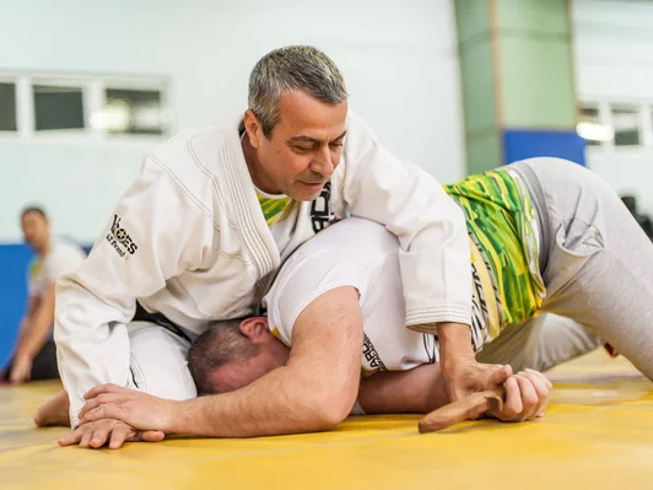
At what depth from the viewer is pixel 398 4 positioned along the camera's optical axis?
8137 mm

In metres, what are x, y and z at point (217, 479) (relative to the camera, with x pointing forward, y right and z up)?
(1.22, -0.17, -0.36)

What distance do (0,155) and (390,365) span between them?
19.3ft

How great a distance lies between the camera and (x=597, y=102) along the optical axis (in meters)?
8.87

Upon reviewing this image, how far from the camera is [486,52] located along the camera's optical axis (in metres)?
7.94

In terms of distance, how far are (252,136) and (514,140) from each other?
6.24m

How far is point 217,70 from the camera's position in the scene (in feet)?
24.6

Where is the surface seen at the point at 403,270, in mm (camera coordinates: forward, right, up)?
(1855, 179, -60)

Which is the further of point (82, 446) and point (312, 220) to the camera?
point (312, 220)

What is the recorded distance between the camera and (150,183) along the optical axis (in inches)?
72.0

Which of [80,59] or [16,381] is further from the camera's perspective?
[80,59]

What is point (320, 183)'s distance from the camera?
6.07 ft

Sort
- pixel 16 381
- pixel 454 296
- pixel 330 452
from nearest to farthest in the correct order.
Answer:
1. pixel 330 452
2. pixel 454 296
3. pixel 16 381

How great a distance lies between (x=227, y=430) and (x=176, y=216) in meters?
0.49

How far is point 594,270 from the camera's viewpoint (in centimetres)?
198

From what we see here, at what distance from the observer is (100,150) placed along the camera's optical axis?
7158 millimetres

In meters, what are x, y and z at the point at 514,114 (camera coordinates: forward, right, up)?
(7.87, 1.87, 1.29)

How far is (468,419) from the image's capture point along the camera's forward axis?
159cm

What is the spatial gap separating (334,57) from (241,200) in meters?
6.26

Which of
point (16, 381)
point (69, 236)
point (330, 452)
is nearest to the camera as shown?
point (330, 452)

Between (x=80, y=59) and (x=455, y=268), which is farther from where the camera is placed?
(x=80, y=59)

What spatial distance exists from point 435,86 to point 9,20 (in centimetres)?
410

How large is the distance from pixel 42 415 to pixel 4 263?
4.97 meters
